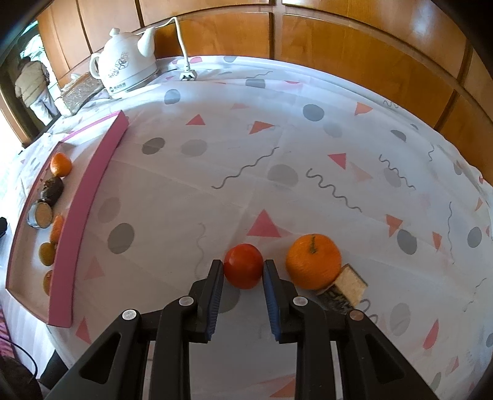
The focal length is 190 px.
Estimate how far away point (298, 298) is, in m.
0.078
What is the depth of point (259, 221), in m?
0.157
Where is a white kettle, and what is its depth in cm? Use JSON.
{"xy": [125, 72], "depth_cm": 27.8}
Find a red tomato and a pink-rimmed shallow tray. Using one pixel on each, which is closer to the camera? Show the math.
Red tomato: at (243, 261), depth ~ 11.6 cm
Pink-rimmed shallow tray: at (89, 146), depth ~ 22.7 cm
Compare the depths: 11.6 < 22.7
Answer: red tomato
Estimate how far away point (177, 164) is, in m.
0.188
